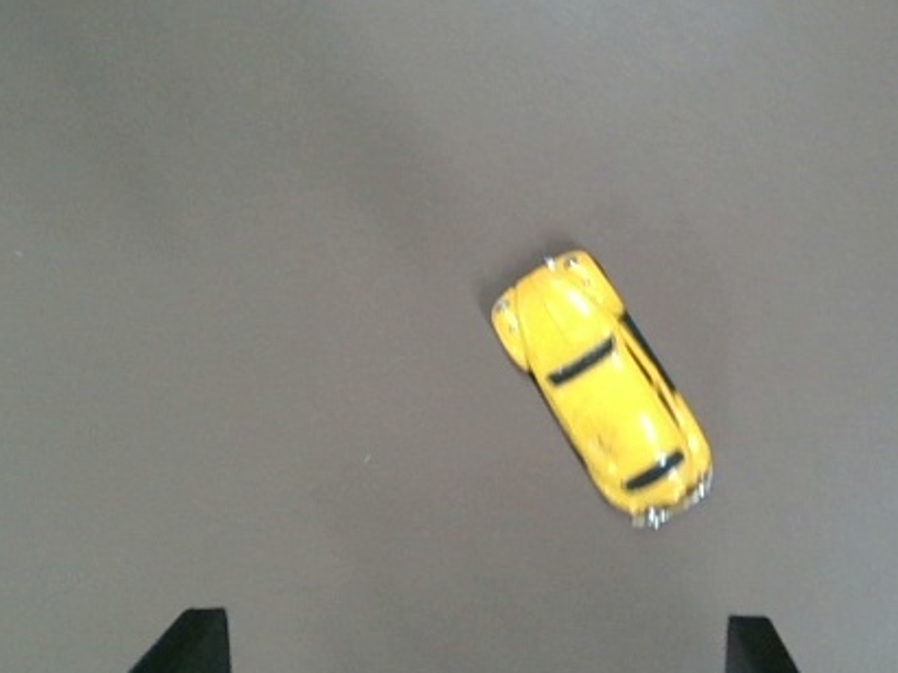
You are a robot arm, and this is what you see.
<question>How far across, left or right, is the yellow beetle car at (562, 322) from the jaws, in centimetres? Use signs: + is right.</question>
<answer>+2.0</answer>
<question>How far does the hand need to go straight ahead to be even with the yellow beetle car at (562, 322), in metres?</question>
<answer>0.146</answer>
